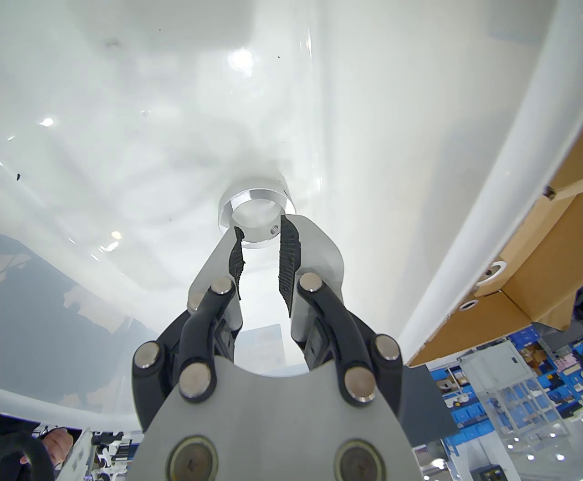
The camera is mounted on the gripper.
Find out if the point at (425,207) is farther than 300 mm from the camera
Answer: No
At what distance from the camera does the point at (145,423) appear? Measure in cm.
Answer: About 5.4 cm
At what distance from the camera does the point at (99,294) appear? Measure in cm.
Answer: About 18.1 cm
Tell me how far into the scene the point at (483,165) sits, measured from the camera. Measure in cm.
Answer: About 15.5 cm
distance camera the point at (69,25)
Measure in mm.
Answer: About 76 mm
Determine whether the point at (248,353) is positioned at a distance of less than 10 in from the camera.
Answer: Yes
